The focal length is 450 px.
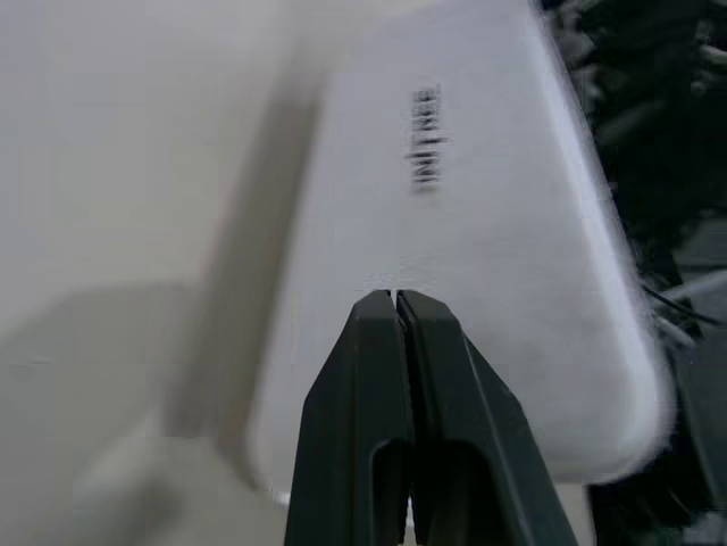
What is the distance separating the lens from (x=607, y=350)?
8.7 cm

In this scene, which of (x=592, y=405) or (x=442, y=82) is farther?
(x=442, y=82)

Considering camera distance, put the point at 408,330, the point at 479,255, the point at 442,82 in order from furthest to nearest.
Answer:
1. the point at 442,82
2. the point at 479,255
3. the point at 408,330

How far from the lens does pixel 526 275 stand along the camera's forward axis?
0.323ft

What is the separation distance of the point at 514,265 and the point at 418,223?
0.028 m

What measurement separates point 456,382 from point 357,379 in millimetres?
14

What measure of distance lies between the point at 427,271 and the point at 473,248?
0.012 metres

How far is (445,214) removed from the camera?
11.5cm

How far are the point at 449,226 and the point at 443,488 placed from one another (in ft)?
0.221

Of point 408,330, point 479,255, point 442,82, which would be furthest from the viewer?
point 442,82

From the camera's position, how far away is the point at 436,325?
75 mm

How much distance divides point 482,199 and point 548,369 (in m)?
0.046

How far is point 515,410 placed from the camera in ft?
0.213

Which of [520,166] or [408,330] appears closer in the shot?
[408,330]

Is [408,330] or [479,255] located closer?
[408,330]

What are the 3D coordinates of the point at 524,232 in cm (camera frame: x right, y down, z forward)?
(3.8, -1.0, 10.4)

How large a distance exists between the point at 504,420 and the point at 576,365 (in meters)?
0.034

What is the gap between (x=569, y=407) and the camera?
86mm

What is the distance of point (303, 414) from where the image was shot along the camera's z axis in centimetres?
6.6

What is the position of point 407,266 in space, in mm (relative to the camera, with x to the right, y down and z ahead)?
(11, -2, 112)

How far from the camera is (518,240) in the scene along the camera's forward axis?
0.340 feet

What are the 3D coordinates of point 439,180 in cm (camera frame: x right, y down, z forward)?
(2.1, -2.6, 12.1)

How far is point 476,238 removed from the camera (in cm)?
10.8
